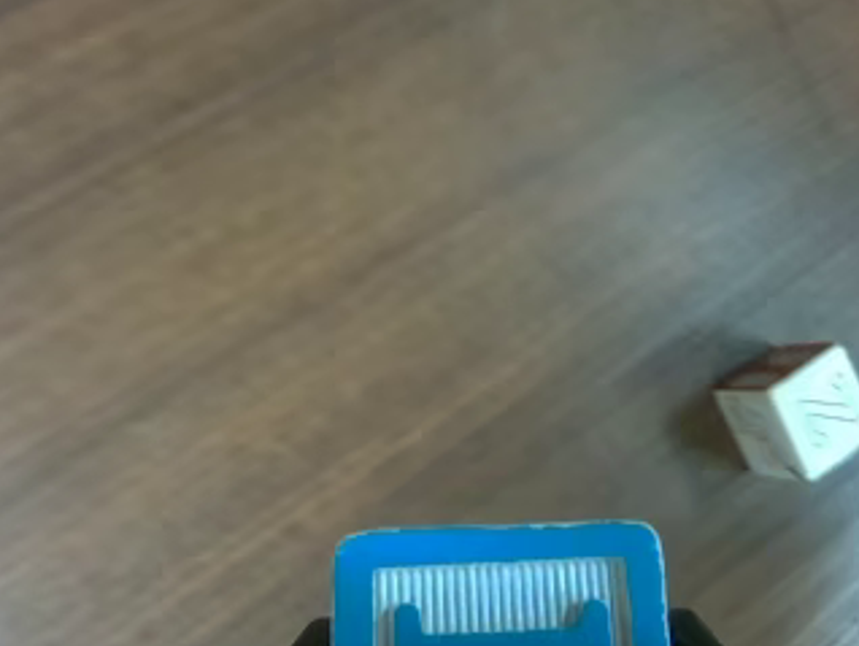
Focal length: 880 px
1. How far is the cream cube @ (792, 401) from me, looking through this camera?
Roughly 247 millimetres.
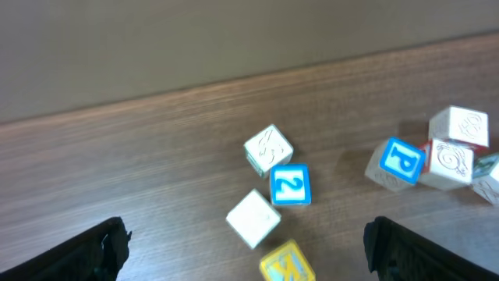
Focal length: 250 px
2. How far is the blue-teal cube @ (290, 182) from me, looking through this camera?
Roughly 201 millimetres.
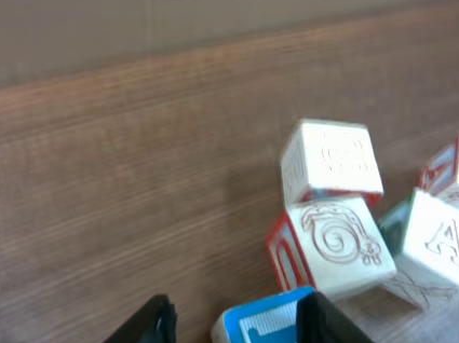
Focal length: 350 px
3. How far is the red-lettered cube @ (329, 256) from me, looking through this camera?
Roughly 118 millimetres.
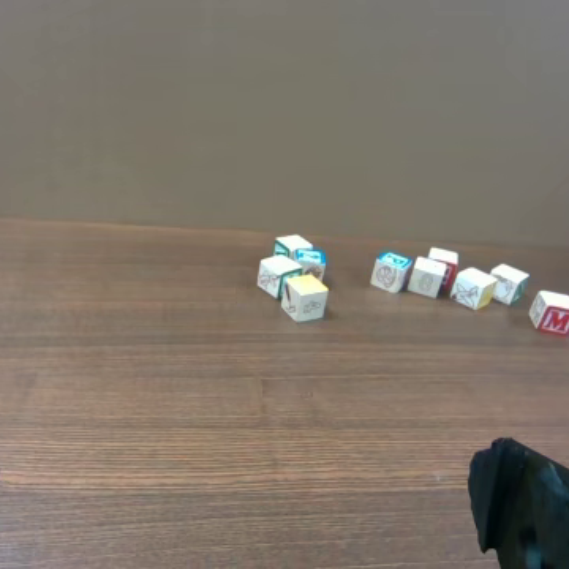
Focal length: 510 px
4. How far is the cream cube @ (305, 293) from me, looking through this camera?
Roughly 461 millimetres.
